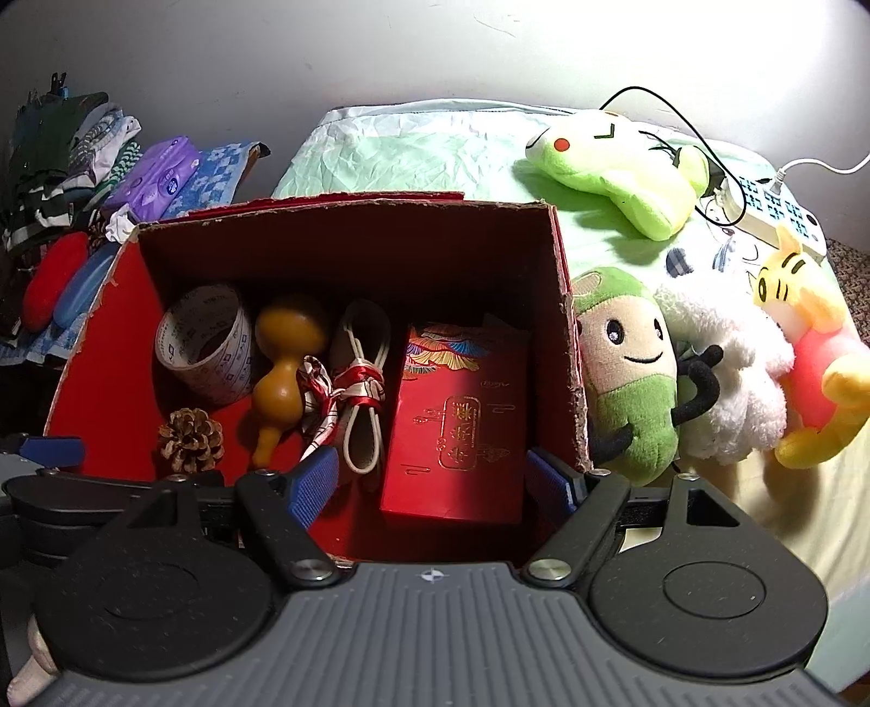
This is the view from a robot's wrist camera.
Prompt: To drag the pine cone toward the middle of the image, which side of it do you hold, left or right?
Response: Right.

Prompt: Mirror this picture across its vertical midline: is the pine cone now right or left of centre?
Response: Right.

